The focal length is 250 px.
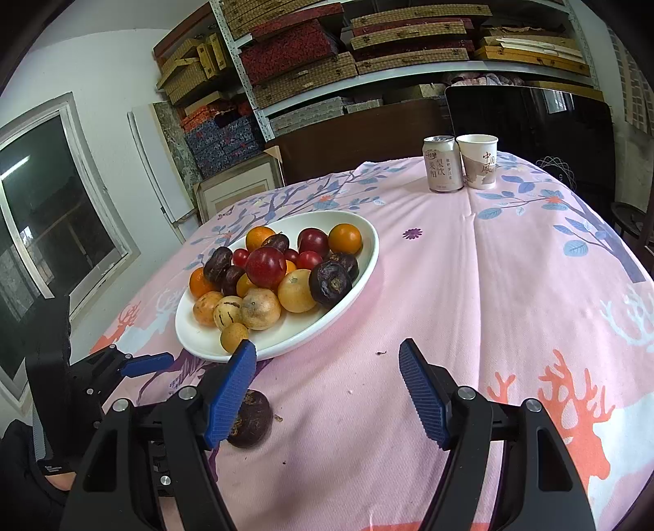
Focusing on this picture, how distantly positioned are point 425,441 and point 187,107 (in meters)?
1.892

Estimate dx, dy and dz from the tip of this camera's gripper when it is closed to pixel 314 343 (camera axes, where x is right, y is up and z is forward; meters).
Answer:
(-0.014, -0.020, 0.087)

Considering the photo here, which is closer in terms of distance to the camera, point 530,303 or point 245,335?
point 530,303

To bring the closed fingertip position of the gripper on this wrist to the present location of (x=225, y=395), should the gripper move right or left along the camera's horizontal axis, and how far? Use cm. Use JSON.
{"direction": "left", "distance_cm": 3.9}

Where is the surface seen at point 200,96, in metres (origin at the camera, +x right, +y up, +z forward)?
(-0.865, 1.221, 1.194)

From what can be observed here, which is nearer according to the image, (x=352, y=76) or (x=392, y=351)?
(x=392, y=351)

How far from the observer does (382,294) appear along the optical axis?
238mm

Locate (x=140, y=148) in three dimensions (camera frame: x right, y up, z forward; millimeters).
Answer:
(-1114, 767, 1026)

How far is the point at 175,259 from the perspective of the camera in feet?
1.722

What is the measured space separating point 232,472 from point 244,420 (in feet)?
0.152

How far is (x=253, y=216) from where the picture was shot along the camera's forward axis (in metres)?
0.553

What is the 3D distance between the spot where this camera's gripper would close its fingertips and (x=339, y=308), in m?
0.062

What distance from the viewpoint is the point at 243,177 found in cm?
126.0

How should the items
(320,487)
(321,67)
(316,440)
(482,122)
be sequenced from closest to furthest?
1. (320,487)
2. (316,440)
3. (482,122)
4. (321,67)

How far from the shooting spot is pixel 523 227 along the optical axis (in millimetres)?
226

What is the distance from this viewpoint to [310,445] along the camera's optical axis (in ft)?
0.468

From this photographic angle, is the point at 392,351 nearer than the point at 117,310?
Yes

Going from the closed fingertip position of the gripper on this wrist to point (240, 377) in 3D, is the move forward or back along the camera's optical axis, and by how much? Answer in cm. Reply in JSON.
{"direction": "back", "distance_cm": 3.4}

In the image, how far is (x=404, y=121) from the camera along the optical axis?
0.934 meters

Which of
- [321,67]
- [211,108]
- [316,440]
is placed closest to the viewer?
[316,440]

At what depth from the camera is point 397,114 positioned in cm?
92.8

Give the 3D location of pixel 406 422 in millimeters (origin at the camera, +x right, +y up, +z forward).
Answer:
(49, -91, 135)

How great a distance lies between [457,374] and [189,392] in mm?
157

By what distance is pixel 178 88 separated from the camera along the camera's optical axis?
1036 mm

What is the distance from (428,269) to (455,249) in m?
0.043

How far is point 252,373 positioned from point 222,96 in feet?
6.074

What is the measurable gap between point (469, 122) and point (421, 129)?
9.10 inches
